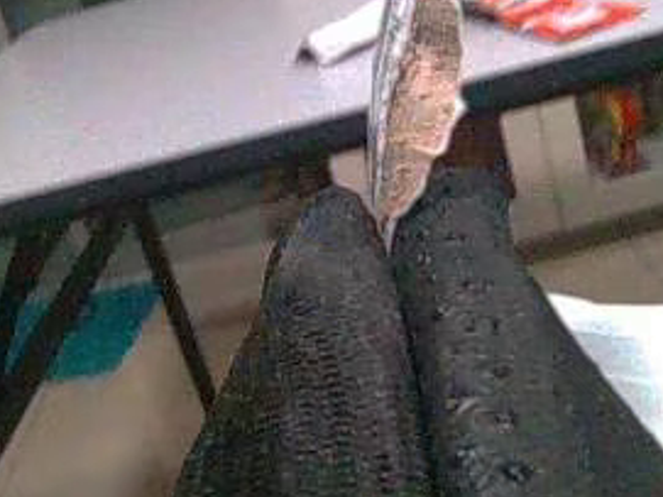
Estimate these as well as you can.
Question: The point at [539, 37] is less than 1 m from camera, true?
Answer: yes

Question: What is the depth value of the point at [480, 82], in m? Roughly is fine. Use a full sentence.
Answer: The camera is separated from the point at [480, 82] by 0.53 m.

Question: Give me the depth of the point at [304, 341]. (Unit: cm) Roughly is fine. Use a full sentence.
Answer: The range from the camera to the point at [304, 341] is 7 cm.

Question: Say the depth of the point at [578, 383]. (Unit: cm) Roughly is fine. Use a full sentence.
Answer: The camera is separated from the point at [578, 383] by 7 cm.

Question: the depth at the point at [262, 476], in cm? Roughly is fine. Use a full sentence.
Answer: Looking through the camera, the point at [262, 476] is about 6 cm away.

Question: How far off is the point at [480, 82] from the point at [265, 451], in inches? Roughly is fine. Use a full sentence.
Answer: The segment joining the point at [265, 451] and the point at [480, 82] has a length of 19 in.

